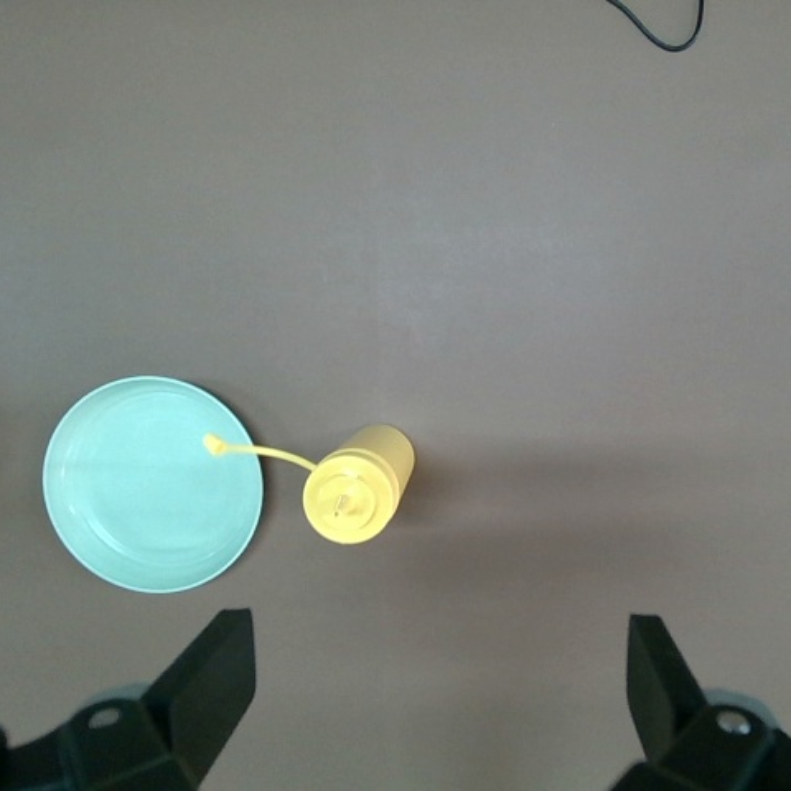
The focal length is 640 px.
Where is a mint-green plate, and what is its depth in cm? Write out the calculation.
Location: (157, 514)
Opposite edges: (43, 485), (262, 485)
Apparent size = 262 - 43 = 219 px
Physical size: about 19.7 cm
Distance from the camera = focal length * physical size / apparent size = 640 * 19.7 / 219 = 57.6 cm
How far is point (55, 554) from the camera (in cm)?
60.2
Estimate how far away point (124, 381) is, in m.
0.563
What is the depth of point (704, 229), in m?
0.575
